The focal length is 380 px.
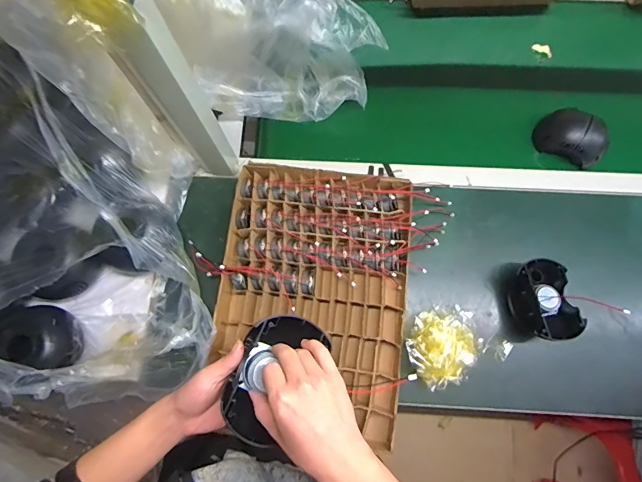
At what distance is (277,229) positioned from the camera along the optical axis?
684mm

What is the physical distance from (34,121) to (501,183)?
0.859 metres

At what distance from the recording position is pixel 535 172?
0.749 metres

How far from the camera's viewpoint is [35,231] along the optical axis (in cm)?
62.9

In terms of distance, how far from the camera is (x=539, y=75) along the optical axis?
810mm

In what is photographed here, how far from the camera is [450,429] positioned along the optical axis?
1.325 m

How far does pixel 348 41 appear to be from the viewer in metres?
0.829

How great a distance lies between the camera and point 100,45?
1.153ft

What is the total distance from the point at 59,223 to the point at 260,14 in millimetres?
550

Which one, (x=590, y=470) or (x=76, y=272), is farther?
(x=590, y=470)

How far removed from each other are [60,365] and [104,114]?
402 millimetres

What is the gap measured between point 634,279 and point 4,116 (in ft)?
3.860

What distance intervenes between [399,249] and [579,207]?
36.1cm

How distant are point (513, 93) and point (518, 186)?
0.739ft

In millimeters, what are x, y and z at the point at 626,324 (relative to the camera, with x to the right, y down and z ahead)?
(547, 150, 688)

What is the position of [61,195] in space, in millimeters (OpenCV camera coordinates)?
(-435, -76, 643)

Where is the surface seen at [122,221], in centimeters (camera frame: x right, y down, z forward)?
(-33.5, -3.3, 64.9)

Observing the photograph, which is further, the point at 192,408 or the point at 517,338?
the point at 517,338

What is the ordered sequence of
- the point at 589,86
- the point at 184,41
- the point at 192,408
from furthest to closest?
the point at 589,86, the point at 184,41, the point at 192,408

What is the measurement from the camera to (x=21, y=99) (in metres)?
0.670

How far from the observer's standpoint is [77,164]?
2.125 feet

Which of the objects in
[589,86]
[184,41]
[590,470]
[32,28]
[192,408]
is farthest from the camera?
[590,470]

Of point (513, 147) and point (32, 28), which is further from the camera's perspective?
point (513, 147)
